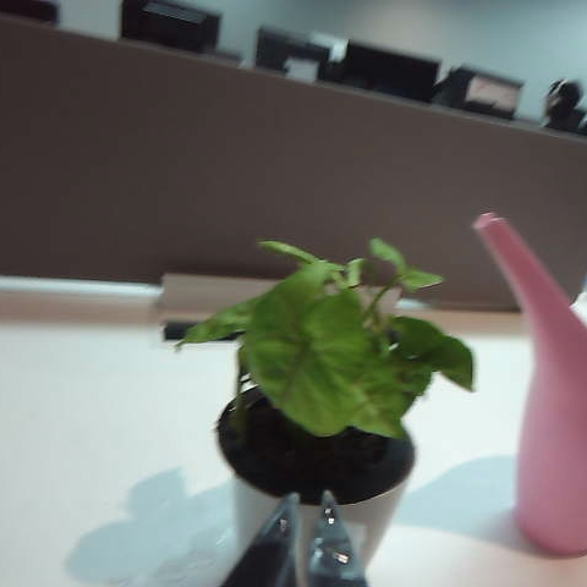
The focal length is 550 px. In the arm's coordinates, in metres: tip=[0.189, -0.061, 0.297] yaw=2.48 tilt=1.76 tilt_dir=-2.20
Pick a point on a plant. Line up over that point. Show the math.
Plant: at (338, 363)
Going straight down, the gripper lands: below the picture
Error right in the picture ≈ 0.004 m
Error up in the picture ≈ 0.154 m
Picture right, in the arm's axes = (cos(yaw), sin(yaw)) = (cos(2.48), sin(2.48)) = (-0.789, 0.614)
Picture up, in the arm's axes = (-sin(yaw), cos(yaw)) = (-0.614, -0.789)
Move = error right × picture right + error up × picture up = 0.004 × (-0.789, 0.614) + 0.154 × (-0.614, -0.789) = (-0.098, -0.119) m
Target = tip + move = (0.189, -0.061) + (-0.098, -0.119) = (0.091, -0.180) m
Distance to move = √((-0.098)² + (-0.119)²) = 0.154 m
Lined up to begin with (within 0.02 m)? 0.154 ≥ 0.02, so no
